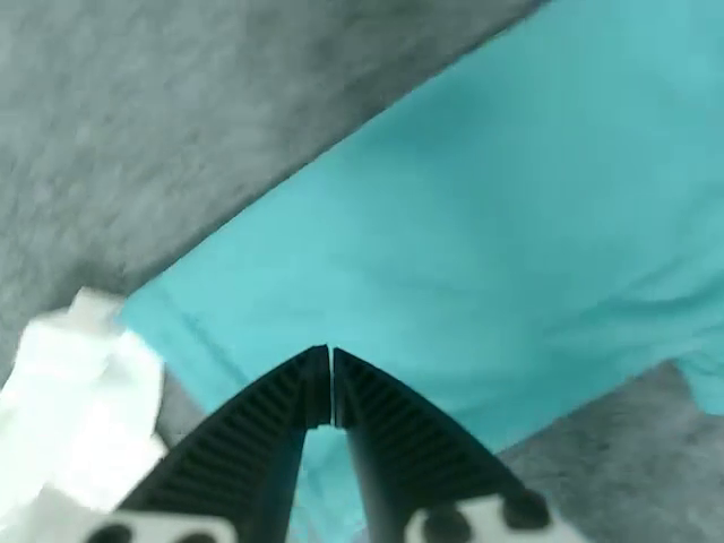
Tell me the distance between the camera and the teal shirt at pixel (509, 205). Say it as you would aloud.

eight inches

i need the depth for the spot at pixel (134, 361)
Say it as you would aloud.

nine inches

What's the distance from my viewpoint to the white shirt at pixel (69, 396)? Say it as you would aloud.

eight inches

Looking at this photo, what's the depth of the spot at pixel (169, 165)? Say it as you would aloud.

nine inches

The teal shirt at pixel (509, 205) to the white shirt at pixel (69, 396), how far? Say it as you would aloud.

eight inches

